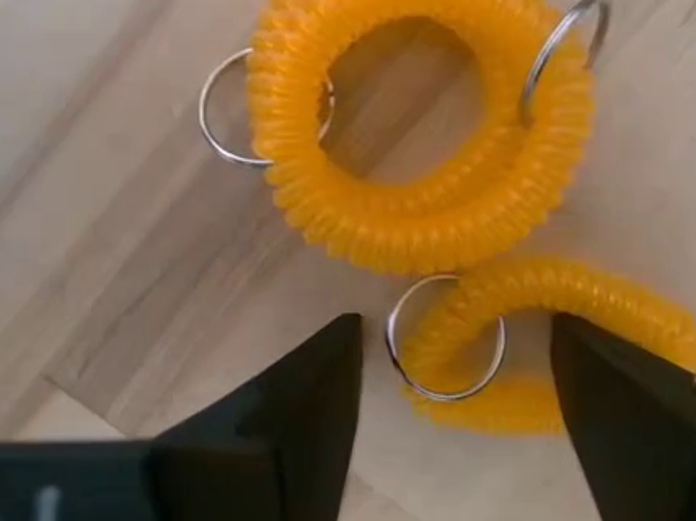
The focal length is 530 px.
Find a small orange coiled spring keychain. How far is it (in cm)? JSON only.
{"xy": [427, 227], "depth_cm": 8.4}
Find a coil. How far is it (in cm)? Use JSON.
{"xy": [510, 285], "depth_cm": 9.1}
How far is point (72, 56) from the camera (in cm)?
9.3
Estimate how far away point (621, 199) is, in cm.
10.0
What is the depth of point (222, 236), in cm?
10.0
